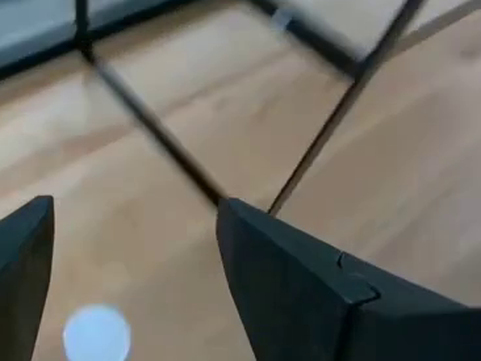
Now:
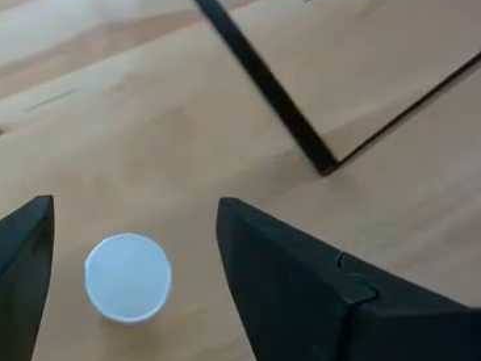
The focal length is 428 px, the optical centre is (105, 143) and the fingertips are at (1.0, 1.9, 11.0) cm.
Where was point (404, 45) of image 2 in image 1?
[293, 135]
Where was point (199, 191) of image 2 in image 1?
[152, 267]
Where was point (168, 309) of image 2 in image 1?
out of view
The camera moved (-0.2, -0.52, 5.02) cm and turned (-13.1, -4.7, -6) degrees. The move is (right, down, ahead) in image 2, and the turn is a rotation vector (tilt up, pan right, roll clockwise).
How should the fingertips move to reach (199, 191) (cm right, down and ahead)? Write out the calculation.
Same point in image 1: (152, 267)
Lens distortion: small
Corrected for the turn = (152, 267) rotated by (13.1, 4.7, 6) degrees = (178, 173)
Parallax in x = 178 - 199 = -21 px
Pixels from centre = 178 - 105 = 73 px
Depth = (focal length * move right - pixels from centre * move ahead) / parallax = (428 * (-0.2) - 73 * 5.02) / (-21) = (-85.6 - 366.46) / (-21) = -452.06 / (-21) = 21.5 cm
Right of the camera = (x - centre x) * depth / focal length = (199 - 105) * 21.5 / 428 = 4.7 cm
Down from the camera = (y - centre y) * depth / focal length = (191 - 143) * 21.5 / 428 = 2.4 cm
Offset = (right, down, depth) - fingertips = (4.7, 2.4, 21.5) - (1.0, 1.9, 11.0) = (3.7, 0.5, 10.5) cm
Would closing now pinch that exact spot? no
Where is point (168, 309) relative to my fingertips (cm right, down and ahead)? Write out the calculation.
Same point in image 1: out of view, so can't triangulate
Depth: about 18.3 cm
Right of the camera = (x - centre x) * depth / focal length = (168 - 105) * 18.3 / 428 = 2.7 cm
Down from the camera = (y - centre y) * depth / focal length = (309 - 143) * 18.3 / 428 = 7.1 cm
Offset = (right, down, depth) - fingertips = (2.7, 7.1, 18.3) - (1.0, 1.9, 11.0) = (1.7, 5.2, 7.3) cm
Would closing now pinch that exact spot? no
